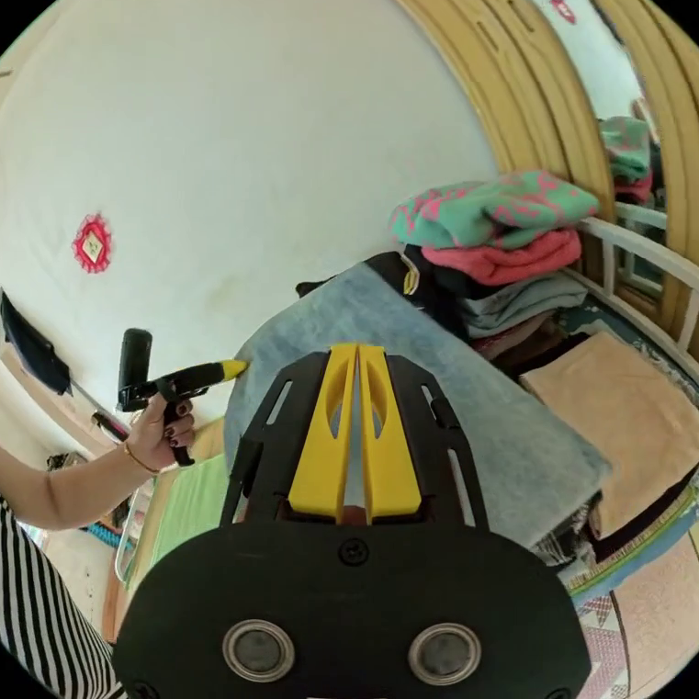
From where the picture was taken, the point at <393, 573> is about 3.9 centimeters away.
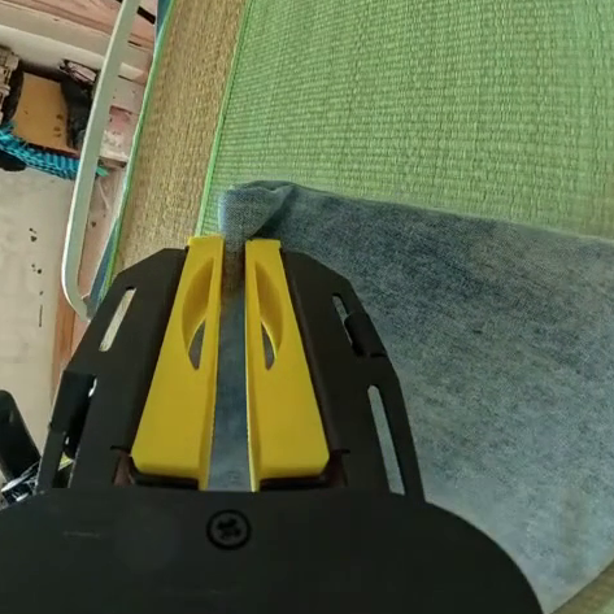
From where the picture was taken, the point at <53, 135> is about 123.4 centimeters away.
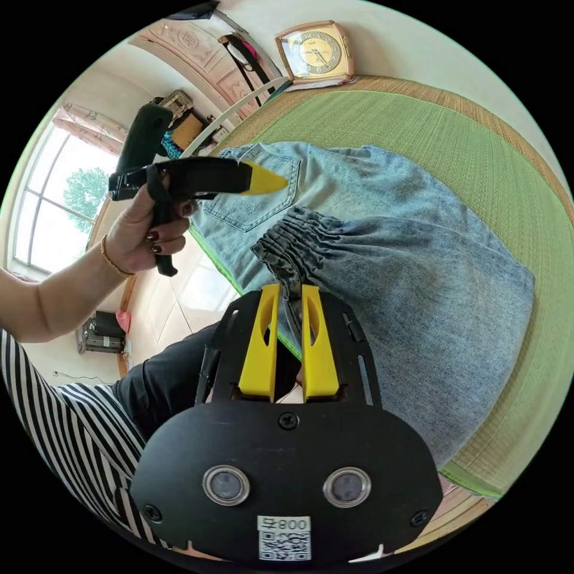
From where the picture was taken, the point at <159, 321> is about 115.7 centimeters away.
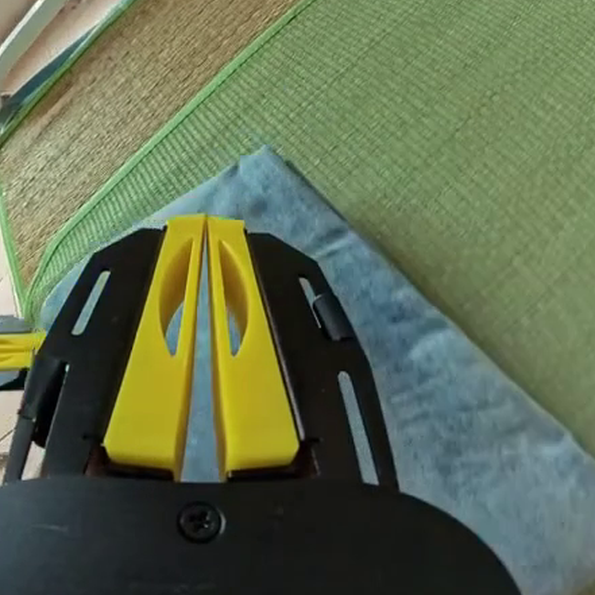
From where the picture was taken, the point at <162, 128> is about 27.7 centimeters away.
